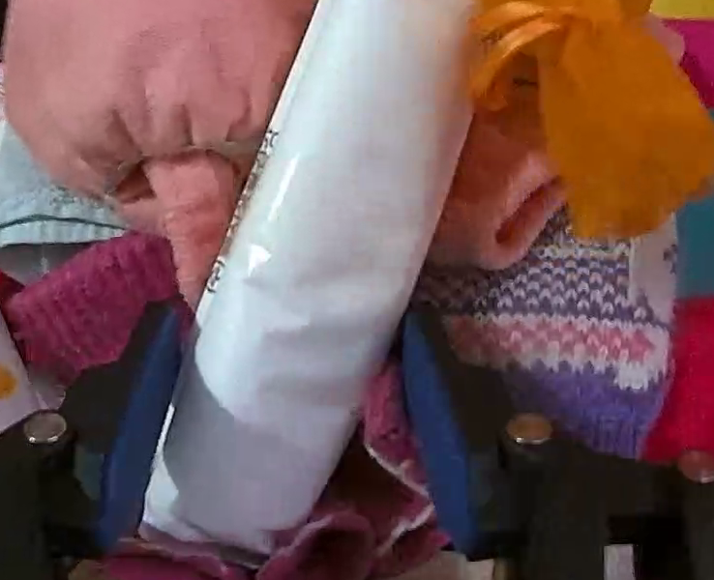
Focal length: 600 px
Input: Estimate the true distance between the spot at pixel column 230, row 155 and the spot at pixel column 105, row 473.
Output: 7.7 centimetres
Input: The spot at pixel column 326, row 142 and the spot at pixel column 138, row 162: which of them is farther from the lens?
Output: the spot at pixel column 138, row 162
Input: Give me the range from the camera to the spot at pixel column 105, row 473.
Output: 7.4 centimetres
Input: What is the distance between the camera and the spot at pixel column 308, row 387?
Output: 11.1 centimetres
